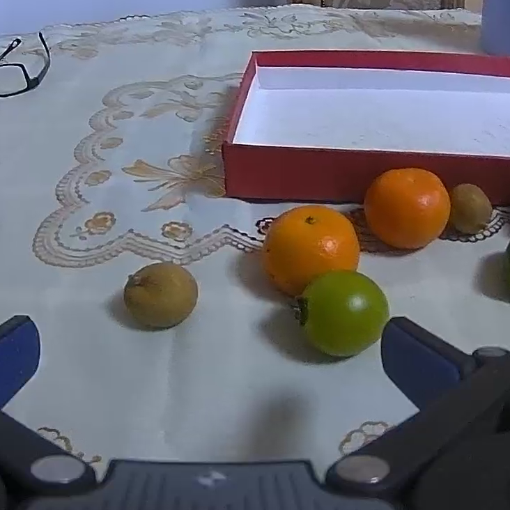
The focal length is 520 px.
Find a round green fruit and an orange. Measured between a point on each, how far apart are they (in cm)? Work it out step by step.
Round green fruit: at (343, 308), depth ~ 18.3 cm
Orange: at (308, 242), depth ~ 21.2 cm
Gap across the image ~ 2.3 cm
Depth gap = 21.2 - 18.3 = 2.9 cm
Distance = sqrt(gap across the image**2 + depth gap**2) = sqrt(2.3**2 + 2.9**2) = 3.7 cm
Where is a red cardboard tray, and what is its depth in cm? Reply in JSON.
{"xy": [316, 122], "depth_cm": 37.4}
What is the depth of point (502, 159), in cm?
24.7
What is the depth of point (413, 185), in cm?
23.9
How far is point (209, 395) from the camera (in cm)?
18.4
